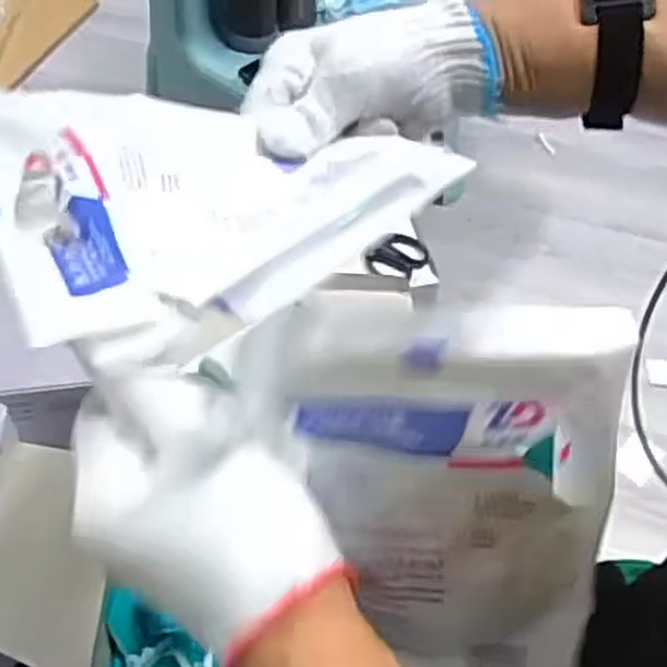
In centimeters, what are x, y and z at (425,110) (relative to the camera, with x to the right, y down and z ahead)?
(4.9, -11.8, 44.8)

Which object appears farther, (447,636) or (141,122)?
(141,122)

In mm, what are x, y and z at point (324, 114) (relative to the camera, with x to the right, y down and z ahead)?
(-4, -110, 423)

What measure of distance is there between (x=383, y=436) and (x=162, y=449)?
78mm

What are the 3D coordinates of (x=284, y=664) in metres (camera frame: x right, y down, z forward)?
(-0.015, 0.102, 0.258)

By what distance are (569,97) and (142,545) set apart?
0.324 m

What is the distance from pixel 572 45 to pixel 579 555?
0.270 meters

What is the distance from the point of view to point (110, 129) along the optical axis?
14.47 inches

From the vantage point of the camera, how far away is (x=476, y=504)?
11.39 inches

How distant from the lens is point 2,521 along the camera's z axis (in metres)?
0.652

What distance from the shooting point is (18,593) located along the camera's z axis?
2.067ft

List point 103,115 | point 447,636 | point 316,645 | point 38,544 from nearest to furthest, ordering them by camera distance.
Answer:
point 316,645
point 447,636
point 103,115
point 38,544

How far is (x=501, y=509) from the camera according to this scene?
0.944 feet

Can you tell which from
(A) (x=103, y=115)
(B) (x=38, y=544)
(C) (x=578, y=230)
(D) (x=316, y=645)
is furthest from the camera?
(C) (x=578, y=230)

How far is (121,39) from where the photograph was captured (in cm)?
176.1

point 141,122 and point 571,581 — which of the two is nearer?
point 571,581

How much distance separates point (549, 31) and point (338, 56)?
11.1 cm

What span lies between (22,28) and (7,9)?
2.0 centimetres

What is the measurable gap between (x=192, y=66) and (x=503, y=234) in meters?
0.712

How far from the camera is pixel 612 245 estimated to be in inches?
58.01

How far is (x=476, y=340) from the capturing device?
0.258 m

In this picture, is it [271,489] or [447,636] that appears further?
[447,636]

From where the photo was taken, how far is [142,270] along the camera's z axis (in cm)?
32.6
